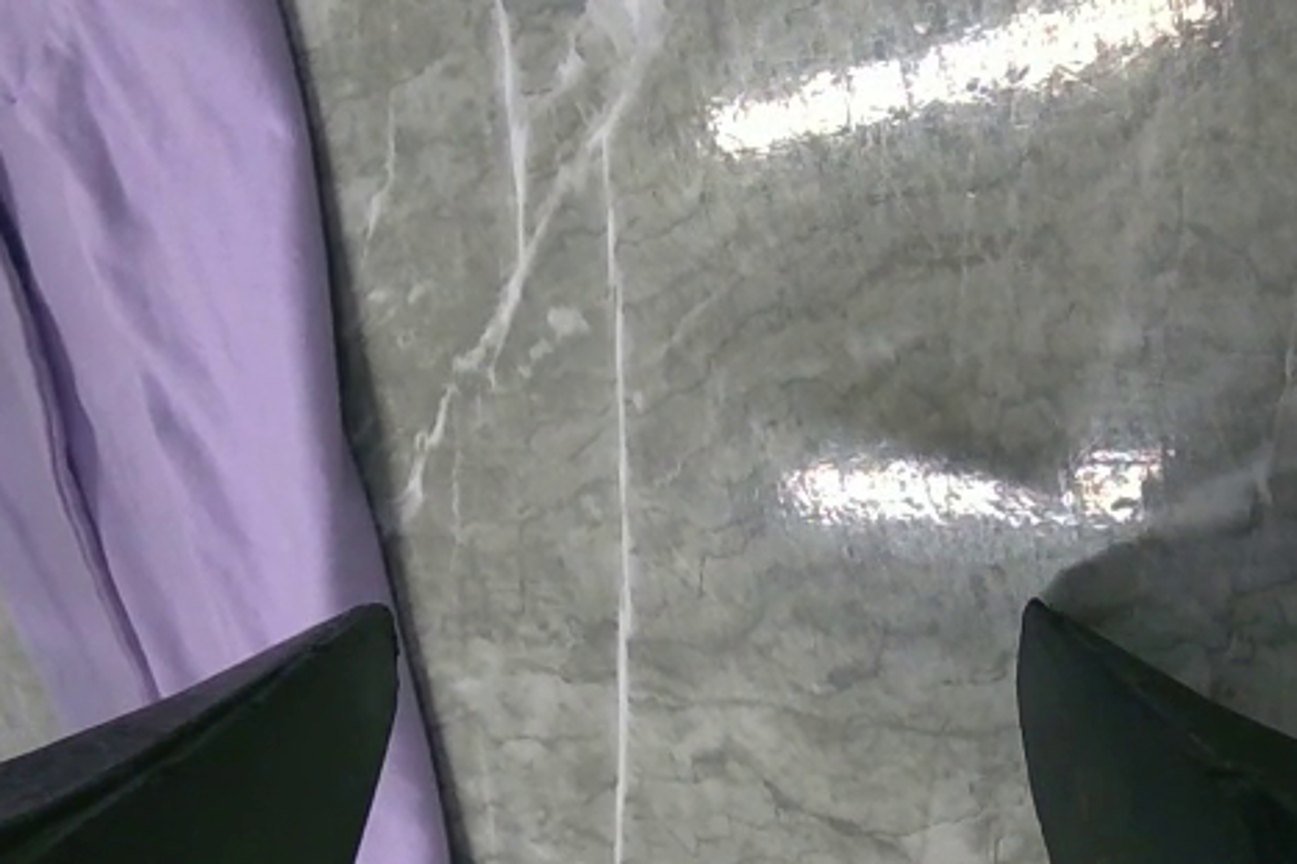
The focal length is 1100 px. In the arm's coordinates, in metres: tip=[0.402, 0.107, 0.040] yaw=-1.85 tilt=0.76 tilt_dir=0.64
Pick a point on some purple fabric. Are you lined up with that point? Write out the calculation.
Purple fabric: at (73, 162)
Where the gripper would land if it went straight down: (818, 555)
Gap right in the image ≈ -0.198 m
Gap up in the image ≈ 0.044 m
Image right, in the arm's axes = (cos(yaw), sin(yaw)) = (cos(-1.85), sin(-1.85)) = (-0.276, -0.961)
Image up, in the arm's axes = (-sin(yaw), cos(yaw)) = (0.961, -0.276)
Move = gap right × image right + gap up × image up = -0.198 × (-0.276, -0.961) + 0.044 × (0.961, -0.276) = (0.097, 0.178) m
Target = tip + move = (0.402, 0.107) + (0.097, 0.178) = (0.499, 0.285) m
Length of the move = √(0.097² + 0.178²) = 0.203 m
Lined up (within 0.02 m)? 0.203 ≥ 0.02, so no
